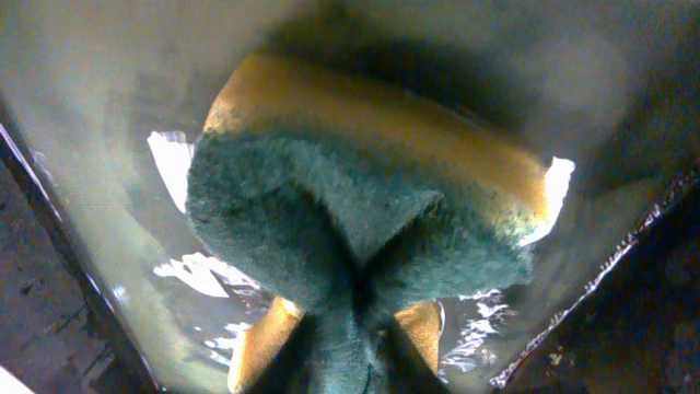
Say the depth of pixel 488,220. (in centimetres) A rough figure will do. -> 6
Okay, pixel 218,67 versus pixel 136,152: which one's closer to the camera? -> pixel 218,67
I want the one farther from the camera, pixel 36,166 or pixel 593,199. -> pixel 36,166
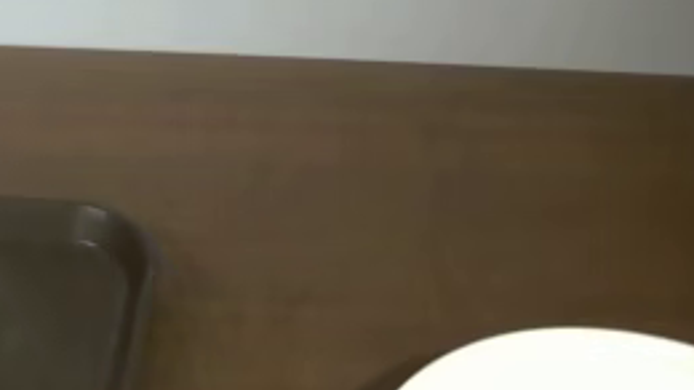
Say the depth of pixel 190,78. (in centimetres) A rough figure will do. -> 58
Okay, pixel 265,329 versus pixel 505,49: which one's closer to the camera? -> pixel 265,329
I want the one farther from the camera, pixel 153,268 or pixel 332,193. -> pixel 332,193
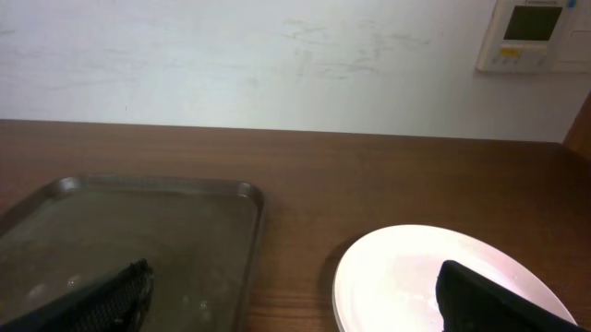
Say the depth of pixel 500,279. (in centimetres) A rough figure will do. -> 28
